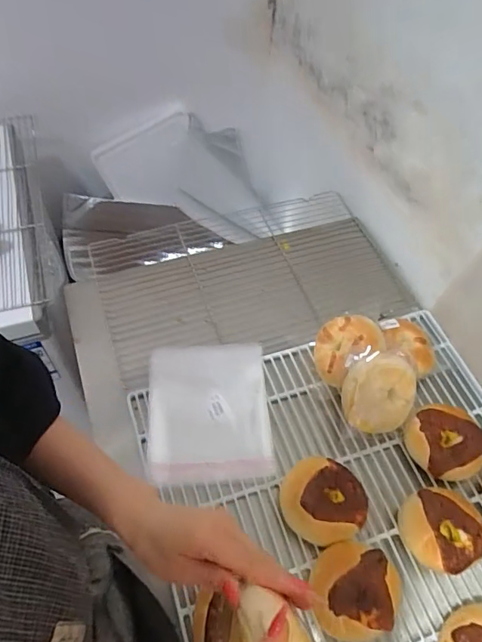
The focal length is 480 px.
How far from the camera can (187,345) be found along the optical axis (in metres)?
0.76

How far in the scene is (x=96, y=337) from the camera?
0.76 m

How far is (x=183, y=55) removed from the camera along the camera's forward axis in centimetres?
102.5

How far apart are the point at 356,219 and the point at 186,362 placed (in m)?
0.45

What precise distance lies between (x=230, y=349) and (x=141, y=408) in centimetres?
16.0

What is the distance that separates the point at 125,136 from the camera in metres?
1.09

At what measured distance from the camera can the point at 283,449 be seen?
704 mm

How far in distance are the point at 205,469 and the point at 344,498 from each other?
0.621ft

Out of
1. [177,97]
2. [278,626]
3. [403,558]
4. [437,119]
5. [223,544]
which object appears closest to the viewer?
[278,626]

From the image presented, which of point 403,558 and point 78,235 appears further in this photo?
point 78,235

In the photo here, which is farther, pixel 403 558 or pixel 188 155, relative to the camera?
pixel 188 155

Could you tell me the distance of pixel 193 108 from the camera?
116.3cm

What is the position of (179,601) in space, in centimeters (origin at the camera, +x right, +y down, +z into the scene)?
(-7.3, 33.4, 56.7)

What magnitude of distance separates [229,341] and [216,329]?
0.03 meters

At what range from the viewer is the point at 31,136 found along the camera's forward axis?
949 millimetres

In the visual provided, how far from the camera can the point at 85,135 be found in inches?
41.89

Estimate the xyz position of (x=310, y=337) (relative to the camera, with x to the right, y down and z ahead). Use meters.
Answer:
(0.113, 0.026, 0.771)

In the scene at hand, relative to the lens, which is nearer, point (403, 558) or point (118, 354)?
point (403, 558)

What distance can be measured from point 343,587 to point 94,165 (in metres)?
0.97

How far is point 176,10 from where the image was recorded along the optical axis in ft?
3.02

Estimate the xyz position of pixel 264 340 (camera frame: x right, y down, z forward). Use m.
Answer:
(0.039, 0.032, 0.784)

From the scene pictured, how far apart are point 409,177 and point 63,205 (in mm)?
801

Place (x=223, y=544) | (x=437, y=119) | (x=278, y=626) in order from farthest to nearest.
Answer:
1. (x=437, y=119)
2. (x=223, y=544)
3. (x=278, y=626)
